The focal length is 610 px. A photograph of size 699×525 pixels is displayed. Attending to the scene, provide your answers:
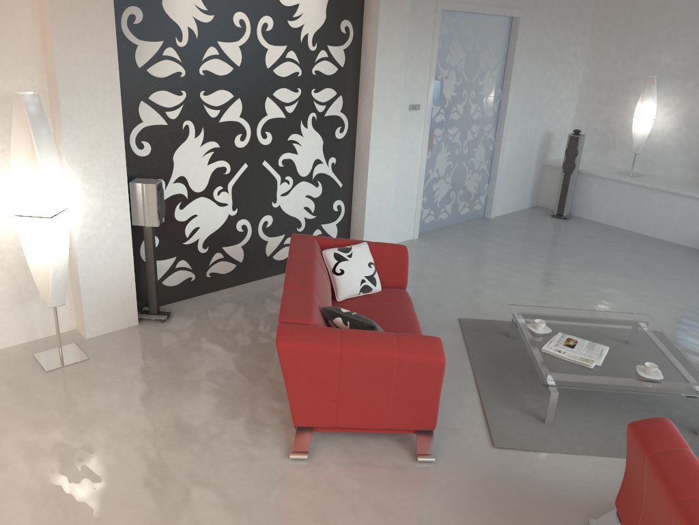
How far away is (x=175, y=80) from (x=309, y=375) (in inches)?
101

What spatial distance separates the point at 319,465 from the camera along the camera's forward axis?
10.9 feet

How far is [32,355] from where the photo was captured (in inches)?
165

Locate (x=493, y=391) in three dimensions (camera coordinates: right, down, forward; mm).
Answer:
(978, 872, 4101)

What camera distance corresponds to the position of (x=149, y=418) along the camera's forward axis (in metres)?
3.63

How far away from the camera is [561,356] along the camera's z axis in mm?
4009

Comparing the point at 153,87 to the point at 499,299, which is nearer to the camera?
the point at 153,87

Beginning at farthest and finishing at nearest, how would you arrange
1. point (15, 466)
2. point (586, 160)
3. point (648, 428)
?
point (586, 160) → point (15, 466) → point (648, 428)

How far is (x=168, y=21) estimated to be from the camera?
436 centimetres

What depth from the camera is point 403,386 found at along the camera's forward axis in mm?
3330

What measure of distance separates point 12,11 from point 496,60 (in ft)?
17.3

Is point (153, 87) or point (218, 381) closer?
point (218, 381)

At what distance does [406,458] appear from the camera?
135 inches

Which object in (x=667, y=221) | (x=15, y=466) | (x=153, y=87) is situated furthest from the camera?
(x=667, y=221)

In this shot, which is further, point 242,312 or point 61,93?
point 242,312

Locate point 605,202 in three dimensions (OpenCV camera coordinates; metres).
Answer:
(3.39, -0.80, 8.02)

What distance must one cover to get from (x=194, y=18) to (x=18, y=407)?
2931mm

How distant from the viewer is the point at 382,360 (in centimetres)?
323

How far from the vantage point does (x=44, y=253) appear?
3814 millimetres

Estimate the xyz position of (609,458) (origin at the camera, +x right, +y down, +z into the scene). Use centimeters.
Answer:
(151, 114, 353)

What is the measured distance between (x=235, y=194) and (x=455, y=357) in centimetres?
229

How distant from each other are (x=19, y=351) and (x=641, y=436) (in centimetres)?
394

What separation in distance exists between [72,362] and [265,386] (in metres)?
1.36
